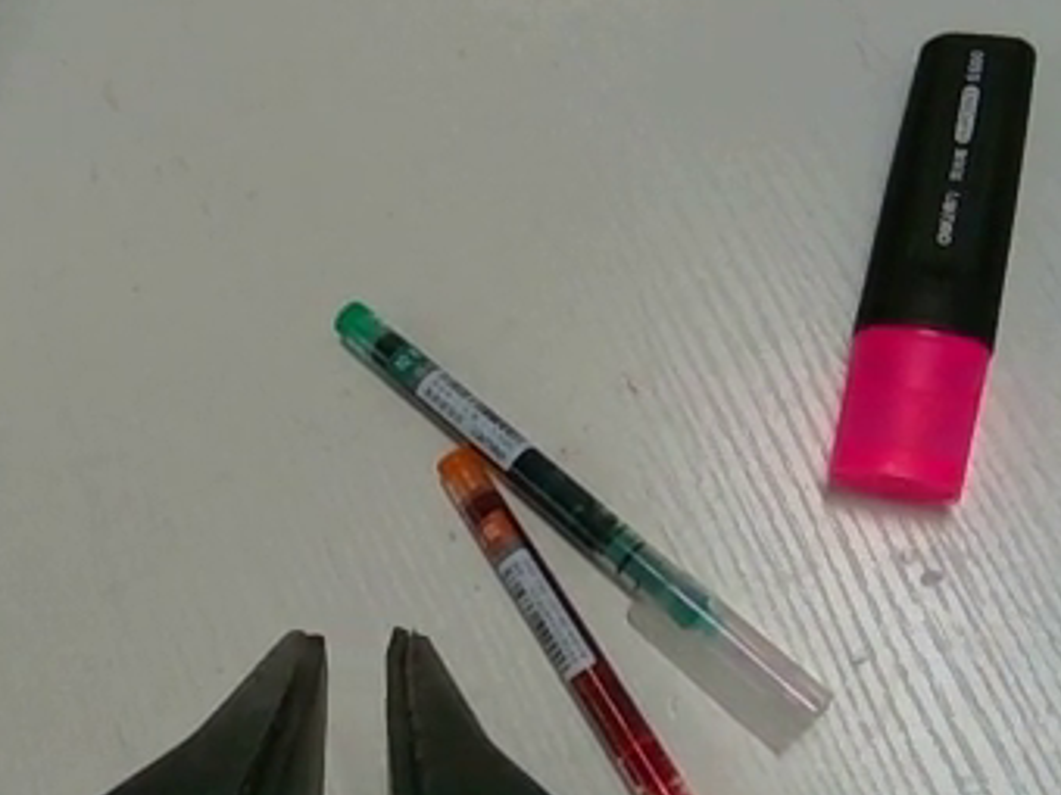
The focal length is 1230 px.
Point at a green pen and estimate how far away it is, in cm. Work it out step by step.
Pixel: (688, 621)
Edge pixels: (335, 322), (806, 726)
Apparent size = √((806 − 335)² + (726 − 322)²) = 621 px
Actual size ≈ 14.2 cm
Depth = focal length × actual size ÷ apparent size = 1230 × 14.2 ÷ 621 = 28.1 cm
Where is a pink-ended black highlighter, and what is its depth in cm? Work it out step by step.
Pixel: (928, 310)
Edge pixels: (871, 253), (1003, 277)
Apparent size = √((1003 − 871)² + (277 − 253)²) = 134 px
Actual size ≈ 2.6 cm
Depth = focal length × actual size ÷ apparent size = 1230 × 2.6 ÷ 134 = 23.9 cm
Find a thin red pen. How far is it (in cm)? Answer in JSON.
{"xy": [660, 790], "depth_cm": 25.0}
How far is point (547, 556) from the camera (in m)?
0.274
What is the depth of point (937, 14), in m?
0.279
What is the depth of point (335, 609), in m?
0.283
